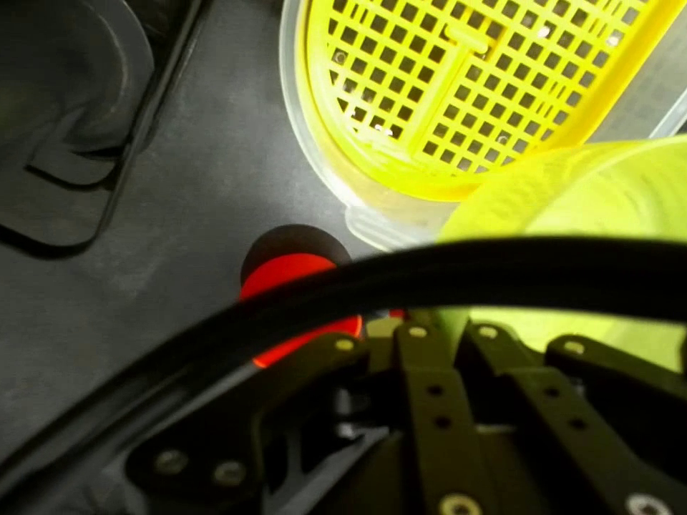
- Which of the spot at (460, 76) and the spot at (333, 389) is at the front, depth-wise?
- The spot at (333, 389)
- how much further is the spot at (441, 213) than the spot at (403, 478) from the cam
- ~0.19 m
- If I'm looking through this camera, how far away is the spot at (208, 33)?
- ~0.27 m
